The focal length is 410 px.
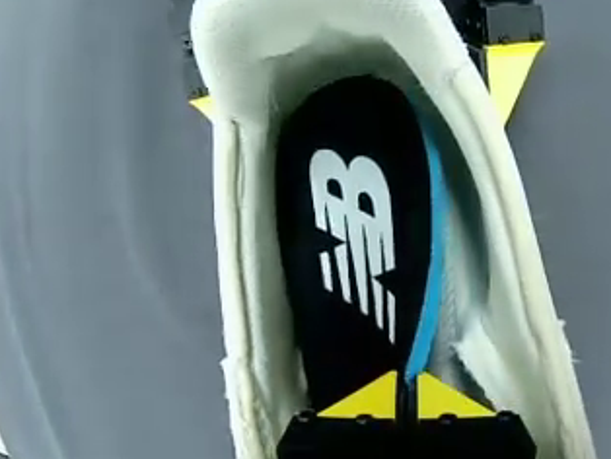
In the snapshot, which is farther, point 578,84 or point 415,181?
point 578,84

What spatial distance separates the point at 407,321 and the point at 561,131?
11.0 cm

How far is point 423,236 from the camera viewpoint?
98 millimetres

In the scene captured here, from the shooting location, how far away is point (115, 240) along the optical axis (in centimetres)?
21.0

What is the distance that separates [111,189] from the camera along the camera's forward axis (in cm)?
21.0

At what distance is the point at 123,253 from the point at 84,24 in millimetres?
153

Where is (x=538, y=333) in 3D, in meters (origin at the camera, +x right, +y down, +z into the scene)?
(0.051, 0.024, 0.079)

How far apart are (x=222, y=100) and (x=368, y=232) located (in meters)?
0.049

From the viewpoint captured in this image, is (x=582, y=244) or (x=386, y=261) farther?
(x=582, y=244)

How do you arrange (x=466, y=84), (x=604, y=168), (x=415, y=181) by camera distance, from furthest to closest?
1. (x=604, y=168)
2. (x=415, y=181)
3. (x=466, y=84)

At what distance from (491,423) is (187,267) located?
0.513 feet

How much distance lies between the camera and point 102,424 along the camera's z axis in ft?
0.751

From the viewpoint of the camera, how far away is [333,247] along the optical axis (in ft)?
0.358

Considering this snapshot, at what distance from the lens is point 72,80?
0.724 ft

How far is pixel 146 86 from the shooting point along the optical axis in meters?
0.201

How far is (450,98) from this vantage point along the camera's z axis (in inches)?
3.09

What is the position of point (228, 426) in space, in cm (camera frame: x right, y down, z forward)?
(-4.5, 10.2, 19.7)

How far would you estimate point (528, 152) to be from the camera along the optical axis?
0.147m

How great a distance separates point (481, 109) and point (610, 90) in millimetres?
115

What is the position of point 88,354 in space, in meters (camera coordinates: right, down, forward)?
(-0.142, 0.076, 0.225)

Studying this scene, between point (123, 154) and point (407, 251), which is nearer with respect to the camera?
point (407, 251)

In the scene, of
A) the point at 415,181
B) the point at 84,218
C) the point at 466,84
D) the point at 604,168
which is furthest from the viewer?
the point at 84,218

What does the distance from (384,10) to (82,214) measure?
0.213 meters
